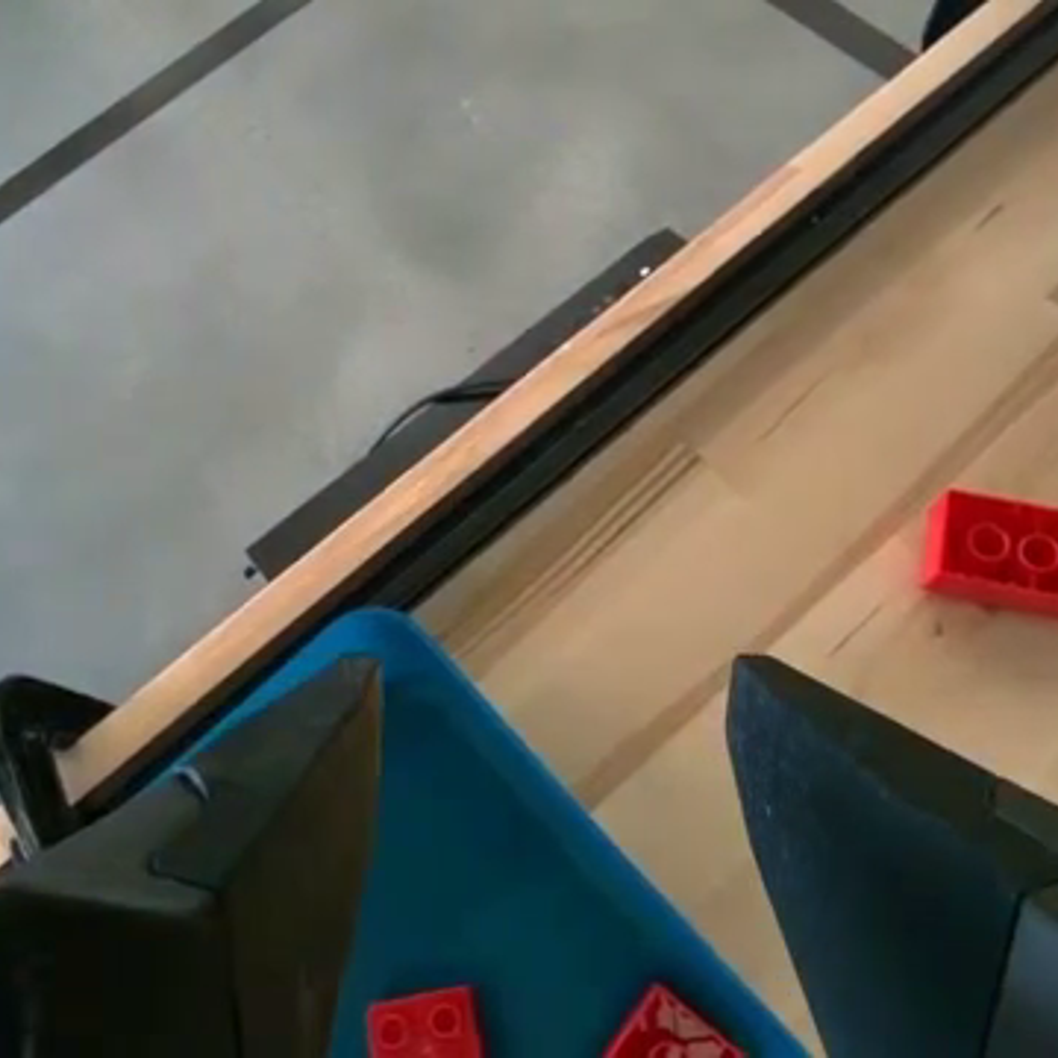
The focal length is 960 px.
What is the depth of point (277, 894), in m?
0.064
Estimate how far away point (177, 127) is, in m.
1.638
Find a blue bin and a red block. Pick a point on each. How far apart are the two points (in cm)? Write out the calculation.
Blue bin: at (515, 909), depth ≈ 31.3 cm
Red block: at (1044, 559), depth ≈ 31.5 cm
Offset across the image ≈ 21.1 cm
Depth offset = 31.5 - 31.3 = 0.2 cm
Distance = √(offset across the image² + depth offset²) = √(21.1² + 0.2²) = 21.1 cm
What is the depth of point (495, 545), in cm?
36.1
